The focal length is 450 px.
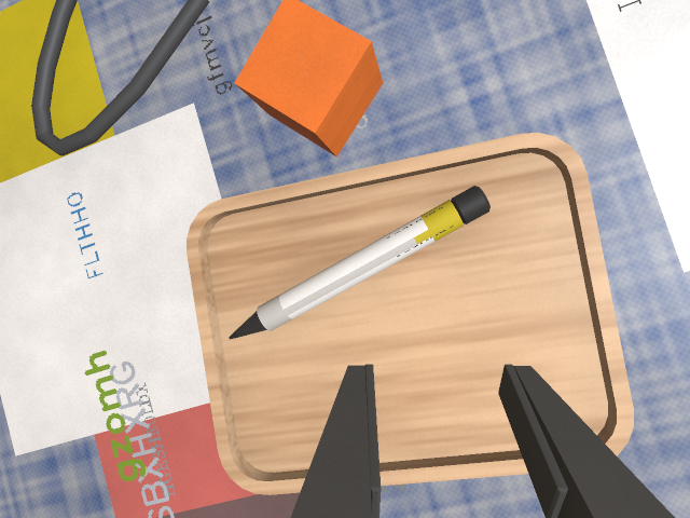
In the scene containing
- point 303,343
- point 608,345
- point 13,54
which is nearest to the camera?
point 608,345

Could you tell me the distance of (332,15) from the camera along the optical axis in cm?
17.0

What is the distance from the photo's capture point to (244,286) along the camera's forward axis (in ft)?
0.565

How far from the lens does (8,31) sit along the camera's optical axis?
198mm

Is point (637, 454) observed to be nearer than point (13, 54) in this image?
Yes

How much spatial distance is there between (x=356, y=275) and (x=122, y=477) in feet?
0.427

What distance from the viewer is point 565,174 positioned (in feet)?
0.484

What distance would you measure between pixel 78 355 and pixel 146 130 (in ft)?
0.322

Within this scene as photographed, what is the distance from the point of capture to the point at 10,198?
19.7 centimetres

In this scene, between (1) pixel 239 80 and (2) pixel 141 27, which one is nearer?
(1) pixel 239 80

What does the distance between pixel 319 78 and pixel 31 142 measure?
0.459 ft

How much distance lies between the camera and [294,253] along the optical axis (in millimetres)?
168

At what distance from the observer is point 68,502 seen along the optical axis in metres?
0.190

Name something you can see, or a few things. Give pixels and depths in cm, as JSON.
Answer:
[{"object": "tray", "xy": [410, 313], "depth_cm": 16.0}, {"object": "pen", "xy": [368, 261], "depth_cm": 15.3}, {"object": "block", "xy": [312, 75], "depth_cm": 13.8}]

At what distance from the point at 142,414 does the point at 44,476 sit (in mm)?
55

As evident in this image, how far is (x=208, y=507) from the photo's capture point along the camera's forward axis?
17.7 cm

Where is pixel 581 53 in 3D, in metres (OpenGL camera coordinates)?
(0.080, 0.070, -0.153)

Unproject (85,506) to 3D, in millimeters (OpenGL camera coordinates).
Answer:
(-108, -103, -188)
